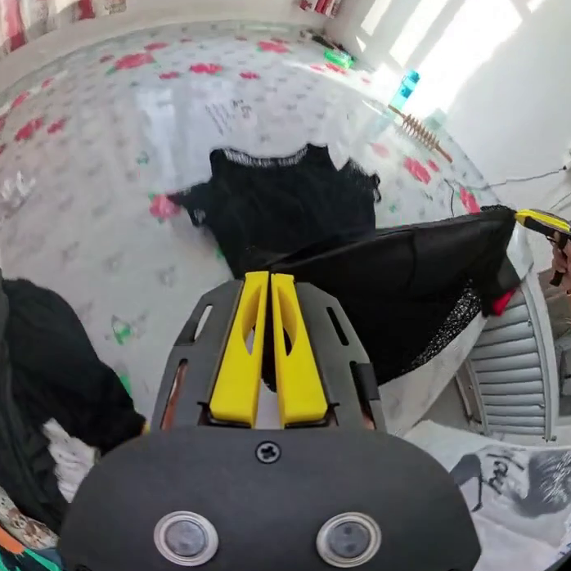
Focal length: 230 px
What's the spatial distance between point (110, 423) and point (251, 146) (millimetres)?
680 mm.
How far back from the lens is point (182, 78) (millimetres)?
577 mm.
Estimate depth: point (251, 146). (in millimetres)
547 mm.
Work out how far point (449, 186) is from point (193, 357). (in millimetres)
1124 mm.
Point (110, 423) — depth (millimetres)?
242 mm.
